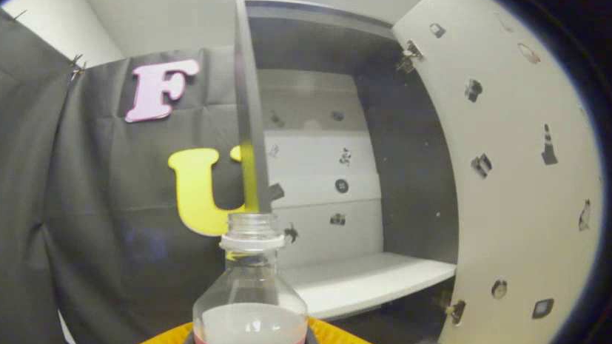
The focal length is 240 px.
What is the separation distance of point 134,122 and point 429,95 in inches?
36.27

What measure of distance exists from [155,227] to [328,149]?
59.8 cm

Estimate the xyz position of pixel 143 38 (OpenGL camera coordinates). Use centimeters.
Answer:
(-138.4, 156.0, -151.9)

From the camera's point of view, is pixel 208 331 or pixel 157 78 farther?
pixel 157 78

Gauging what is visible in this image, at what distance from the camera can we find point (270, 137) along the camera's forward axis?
61.7cm

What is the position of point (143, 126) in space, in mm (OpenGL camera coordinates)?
(-566, 209, -694)

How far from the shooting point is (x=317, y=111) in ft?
2.24

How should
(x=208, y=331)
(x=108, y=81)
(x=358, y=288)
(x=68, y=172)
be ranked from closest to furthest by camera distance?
(x=208, y=331) < (x=358, y=288) < (x=68, y=172) < (x=108, y=81)

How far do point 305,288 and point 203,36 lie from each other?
2.31 metres

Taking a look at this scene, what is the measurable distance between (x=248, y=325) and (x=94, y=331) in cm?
92.8

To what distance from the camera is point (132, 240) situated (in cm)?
56.5

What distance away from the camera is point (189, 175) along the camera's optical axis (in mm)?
688

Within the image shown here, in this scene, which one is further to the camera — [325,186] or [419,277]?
[325,186]

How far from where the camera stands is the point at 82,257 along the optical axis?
1.517 feet

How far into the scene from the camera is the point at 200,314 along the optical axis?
0.09m

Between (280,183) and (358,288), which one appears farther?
(280,183)

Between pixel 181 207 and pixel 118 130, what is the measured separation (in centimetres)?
43.0

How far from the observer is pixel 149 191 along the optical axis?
63.4 cm

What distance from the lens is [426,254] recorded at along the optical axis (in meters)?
0.48

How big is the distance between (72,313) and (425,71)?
133.2 cm

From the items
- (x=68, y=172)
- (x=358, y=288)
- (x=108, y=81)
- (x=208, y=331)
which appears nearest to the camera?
(x=208, y=331)

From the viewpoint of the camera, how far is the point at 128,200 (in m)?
0.60

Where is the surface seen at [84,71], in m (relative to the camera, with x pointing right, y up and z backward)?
(-1.005, 0.640, -0.671)
